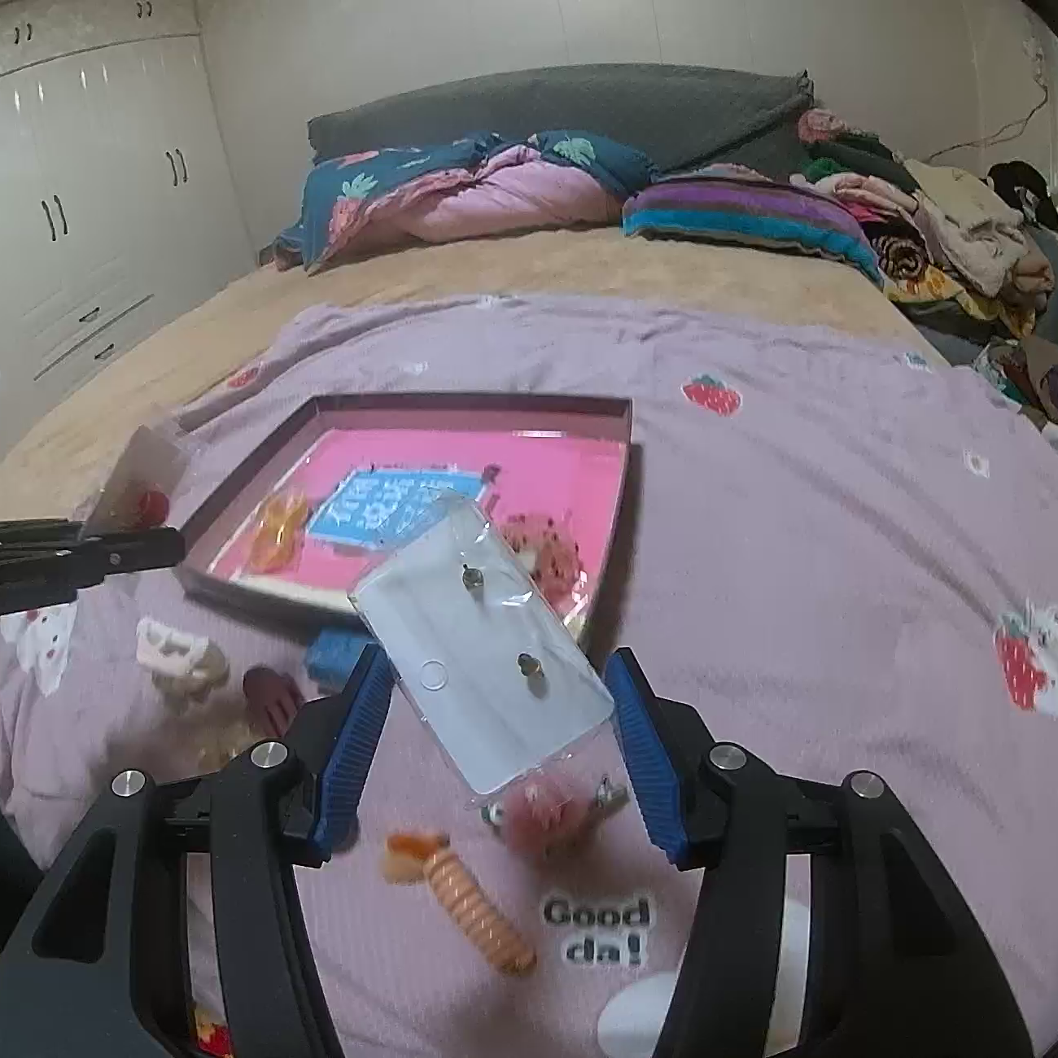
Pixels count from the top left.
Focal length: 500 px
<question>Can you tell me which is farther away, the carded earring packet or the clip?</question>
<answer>The clip</answer>
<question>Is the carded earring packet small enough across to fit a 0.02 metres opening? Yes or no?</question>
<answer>No</answer>
